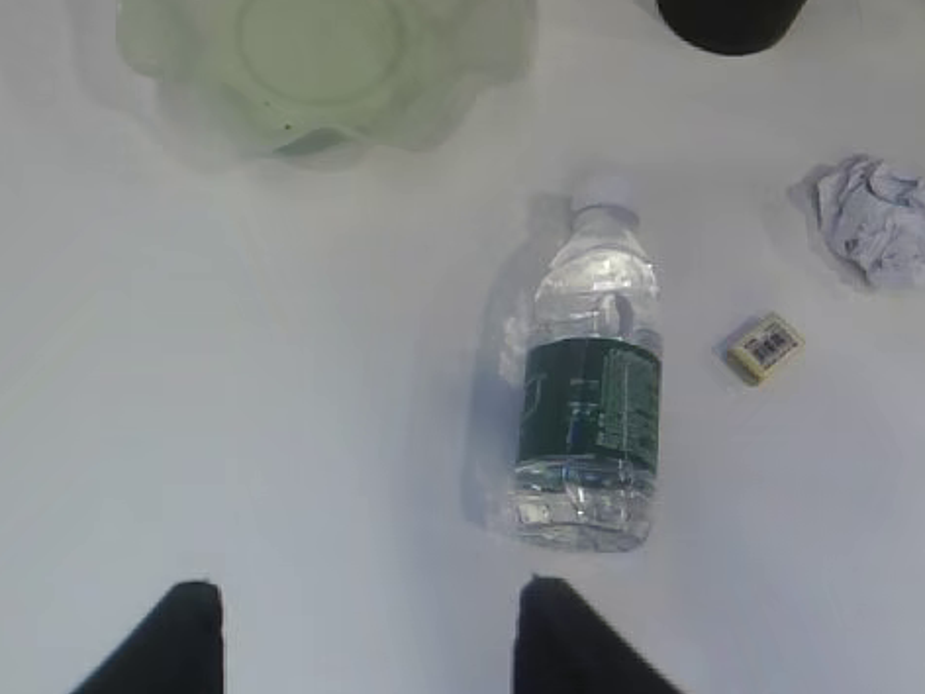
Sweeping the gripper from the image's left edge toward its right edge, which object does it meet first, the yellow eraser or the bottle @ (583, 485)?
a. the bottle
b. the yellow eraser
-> a.
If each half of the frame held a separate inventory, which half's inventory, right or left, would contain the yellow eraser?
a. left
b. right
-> b.
